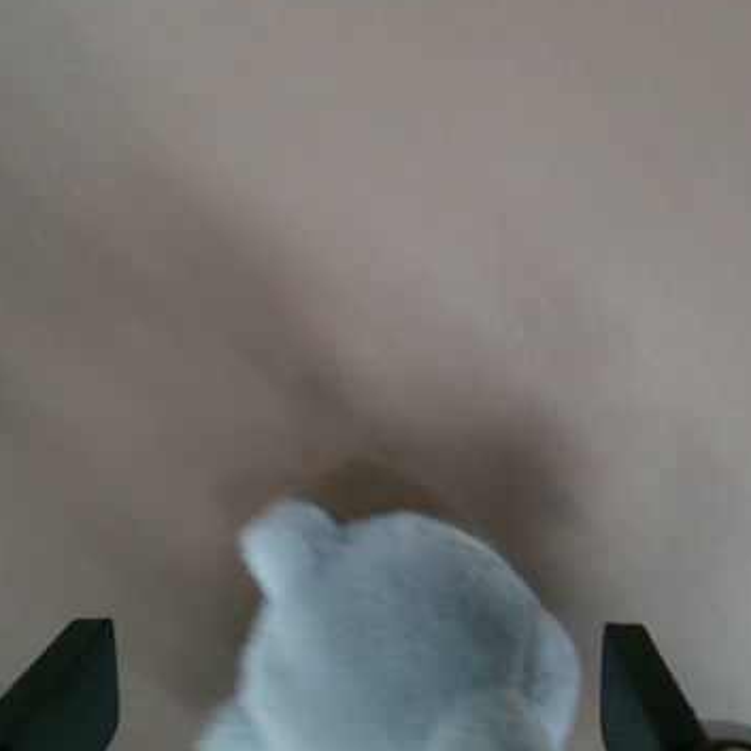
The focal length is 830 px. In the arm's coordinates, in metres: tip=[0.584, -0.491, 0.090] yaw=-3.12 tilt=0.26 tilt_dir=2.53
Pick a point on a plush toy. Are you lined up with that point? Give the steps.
Plush toy: pixel (411, 679)
Spot straight below the gripper: (332, 566)
Gap right in the picture ~ 0.016 m
Gap up in the picture ~ -0.018 m
Picture right, in the arm's axes = (cos(yaw), sin(yaw)) = (cos(-3.12), sin(-3.12)) = (-1.000, -0.022)
Picture up, in the arm's axes = (-sin(yaw), cos(yaw)) = (0.022, -1.000)
Move = gap right * picture right + gap up * picture up = 0.016 * (-1.000, -0.022) + (-0.018) * (0.022, -1.000) = (-0.016, 0.018) m
Target = tip + move = (0.584, -0.491) + (-0.016, 0.018) = (0.568, -0.473) m
Length of the move = sqrt((-0.016)**2 + 0.018**2) = 0.024 m
Lined up (within 0.02 m)? 0.024 >= 0.02, so no
